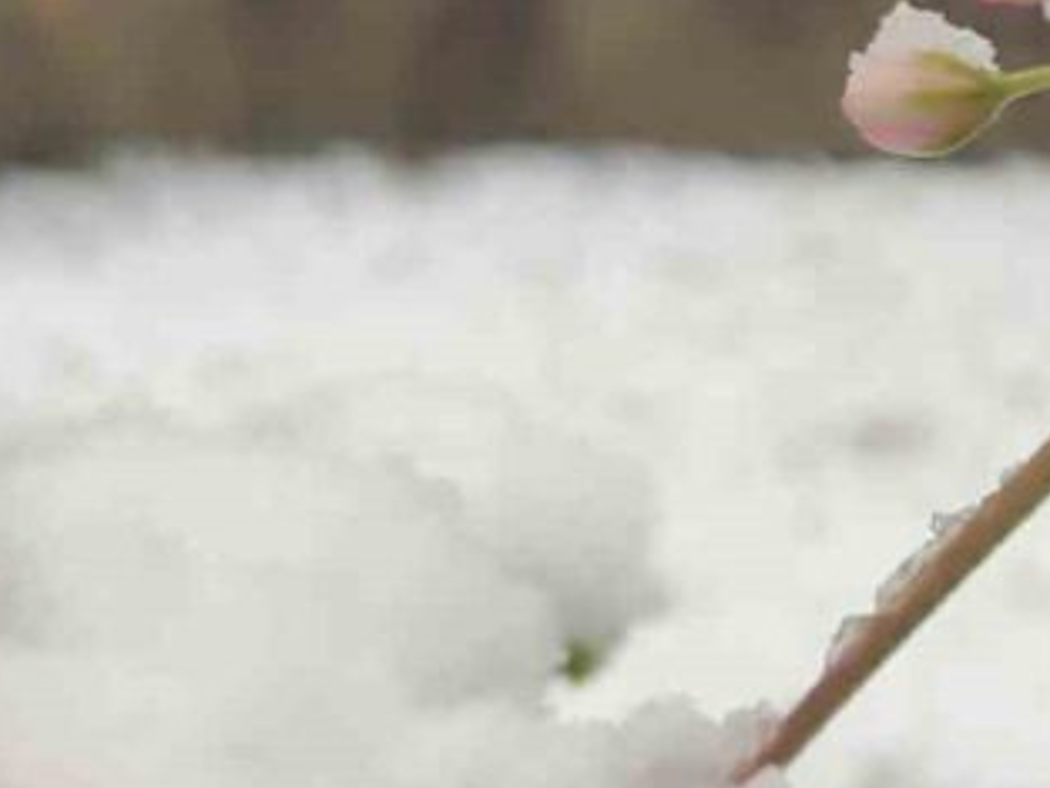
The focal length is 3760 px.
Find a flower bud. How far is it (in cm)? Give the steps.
Pixel: (920, 85)
Opposite edges: (840, 102), (998, 72)
Size in the image = √((998 − 840)² + (102 − 72)²) = 161 px
Physical size ≈ 1.4 cm
Depth = focal length × physical size ÷ size in the image = 3760 × 1.4 ÷ 161 = 32.7 cm
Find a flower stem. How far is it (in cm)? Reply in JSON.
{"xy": [937, 578], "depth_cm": 32.2}
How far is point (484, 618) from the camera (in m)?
0.39
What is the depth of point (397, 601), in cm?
38.0
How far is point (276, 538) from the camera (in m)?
0.39
